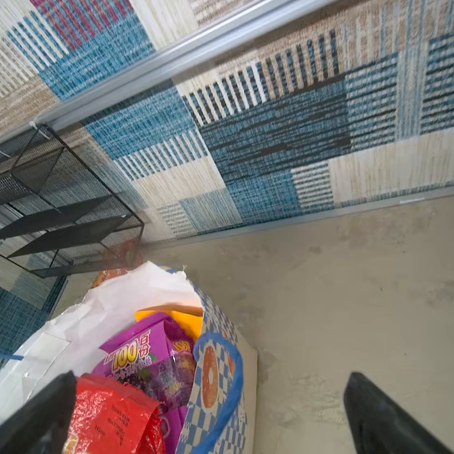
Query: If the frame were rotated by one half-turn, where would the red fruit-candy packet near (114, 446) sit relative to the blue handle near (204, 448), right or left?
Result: right
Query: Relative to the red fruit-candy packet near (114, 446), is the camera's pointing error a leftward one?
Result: no
